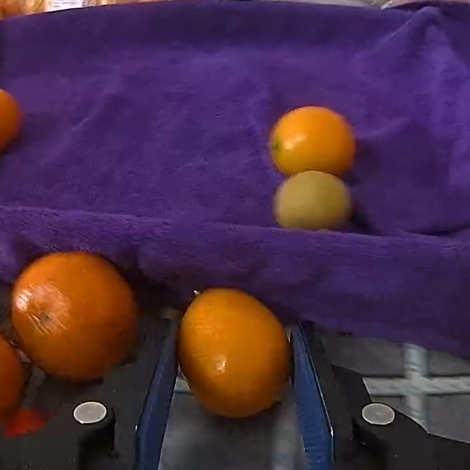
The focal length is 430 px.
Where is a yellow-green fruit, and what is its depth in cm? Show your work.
Location: (313, 199)
Endpoints: (273, 200), (350, 200)
Size in the image = 350 − 273 = 77 px
Actual size ≈ 2.8 cm
Distance = focal length × actual size / size in the image = 430 × 2.8 / 77 = 15.6 cm
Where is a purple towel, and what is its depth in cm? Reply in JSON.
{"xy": [156, 97], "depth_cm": 23.6}
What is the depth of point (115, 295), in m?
0.120
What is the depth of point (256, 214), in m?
0.169
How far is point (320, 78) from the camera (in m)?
0.242
